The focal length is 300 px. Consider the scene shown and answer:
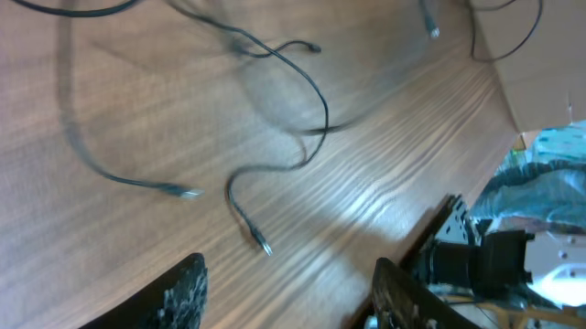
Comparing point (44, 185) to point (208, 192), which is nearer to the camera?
point (44, 185)

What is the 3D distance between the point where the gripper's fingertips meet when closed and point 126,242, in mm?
213

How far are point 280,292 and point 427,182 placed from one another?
1.064 feet

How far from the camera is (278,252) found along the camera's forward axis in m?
0.332

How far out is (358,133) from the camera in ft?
1.404

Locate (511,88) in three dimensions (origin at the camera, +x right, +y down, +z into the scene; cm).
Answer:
(54.8, -19.5, 73.9)

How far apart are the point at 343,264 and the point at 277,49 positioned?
28.4 centimetres

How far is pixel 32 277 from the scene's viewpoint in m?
0.216

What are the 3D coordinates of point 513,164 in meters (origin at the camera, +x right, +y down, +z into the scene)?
(1.178, -0.008, 1.576)

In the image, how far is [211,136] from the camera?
30.5 cm

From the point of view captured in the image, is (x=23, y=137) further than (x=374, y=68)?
No

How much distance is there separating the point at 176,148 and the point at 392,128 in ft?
1.091

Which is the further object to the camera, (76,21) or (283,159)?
(283,159)

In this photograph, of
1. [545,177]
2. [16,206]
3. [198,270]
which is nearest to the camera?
[198,270]

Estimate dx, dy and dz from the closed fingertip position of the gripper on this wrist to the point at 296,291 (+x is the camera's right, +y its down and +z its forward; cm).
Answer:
(0.4, 11.0, 24.3)

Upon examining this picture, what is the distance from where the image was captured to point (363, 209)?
1.357 ft

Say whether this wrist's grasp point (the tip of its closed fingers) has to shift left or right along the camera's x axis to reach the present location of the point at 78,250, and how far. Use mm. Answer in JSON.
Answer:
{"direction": "left", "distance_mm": 169}

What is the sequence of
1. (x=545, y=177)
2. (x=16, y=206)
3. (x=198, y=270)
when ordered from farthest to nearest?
(x=545, y=177)
(x=16, y=206)
(x=198, y=270)

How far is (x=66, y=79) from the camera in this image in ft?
0.795

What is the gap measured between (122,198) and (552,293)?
1.415 ft

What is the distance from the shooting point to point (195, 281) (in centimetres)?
8.5

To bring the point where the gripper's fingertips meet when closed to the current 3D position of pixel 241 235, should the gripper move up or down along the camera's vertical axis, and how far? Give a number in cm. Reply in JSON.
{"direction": "down", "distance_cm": 3.9}

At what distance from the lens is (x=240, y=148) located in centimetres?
32.1

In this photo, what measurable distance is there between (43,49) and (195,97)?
0.123 m

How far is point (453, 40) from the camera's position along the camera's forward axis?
629 mm

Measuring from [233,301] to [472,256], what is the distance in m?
0.313

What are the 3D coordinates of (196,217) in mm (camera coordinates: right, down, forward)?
(-94, 51, 287)
